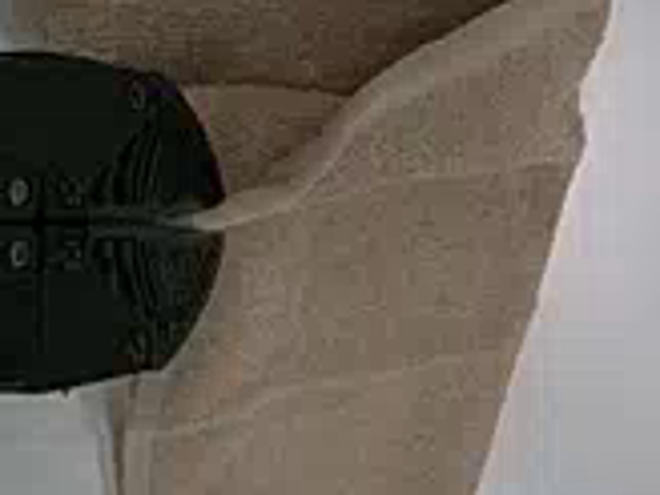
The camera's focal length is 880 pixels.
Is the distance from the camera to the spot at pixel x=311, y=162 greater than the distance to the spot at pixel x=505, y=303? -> No.
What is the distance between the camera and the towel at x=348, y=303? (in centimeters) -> 34.7 cm.
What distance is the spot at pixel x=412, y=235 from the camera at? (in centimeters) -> 33.4 cm.
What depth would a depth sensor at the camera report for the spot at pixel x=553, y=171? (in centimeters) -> 32.7 cm.
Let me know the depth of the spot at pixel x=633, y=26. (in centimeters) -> 30.6 cm.
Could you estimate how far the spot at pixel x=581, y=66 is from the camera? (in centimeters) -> 29.2 cm.
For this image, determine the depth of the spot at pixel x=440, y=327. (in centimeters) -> 37.4 cm.
